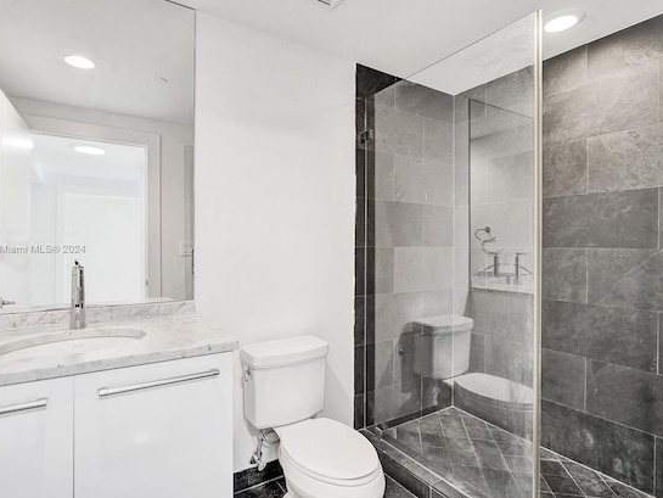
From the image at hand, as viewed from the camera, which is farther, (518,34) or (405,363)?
(405,363)

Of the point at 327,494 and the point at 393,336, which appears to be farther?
the point at 393,336

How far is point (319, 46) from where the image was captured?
85.4 inches

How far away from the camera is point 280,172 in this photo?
2065 mm

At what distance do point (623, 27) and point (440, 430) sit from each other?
2.28 meters

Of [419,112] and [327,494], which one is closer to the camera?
[327,494]

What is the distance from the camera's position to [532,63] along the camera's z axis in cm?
151

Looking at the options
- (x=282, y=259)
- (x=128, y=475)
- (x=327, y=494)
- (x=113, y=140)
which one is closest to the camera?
(x=128, y=475)

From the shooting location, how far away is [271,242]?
204 cm

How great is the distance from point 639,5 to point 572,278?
1361 millimetres

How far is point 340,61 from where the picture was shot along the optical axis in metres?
2.30

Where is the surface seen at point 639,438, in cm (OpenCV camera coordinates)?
(152, 94, 197)

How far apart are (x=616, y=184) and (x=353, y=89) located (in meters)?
1.52

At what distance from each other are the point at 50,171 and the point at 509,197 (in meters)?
1.94

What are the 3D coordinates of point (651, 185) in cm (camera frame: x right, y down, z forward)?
(157, -31, 197)

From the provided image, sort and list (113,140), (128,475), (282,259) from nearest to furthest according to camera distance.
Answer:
(128,475) < (113,140) < (282,259)

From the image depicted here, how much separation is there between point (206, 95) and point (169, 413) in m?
1.41

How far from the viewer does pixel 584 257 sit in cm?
221

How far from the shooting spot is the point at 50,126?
5.13 ft

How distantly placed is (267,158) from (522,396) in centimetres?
158

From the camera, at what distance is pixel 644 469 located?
1950mm

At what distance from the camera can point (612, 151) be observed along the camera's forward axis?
211 centimetres

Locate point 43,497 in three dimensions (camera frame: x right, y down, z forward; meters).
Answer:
(-0.78, 0.67, 1.03)
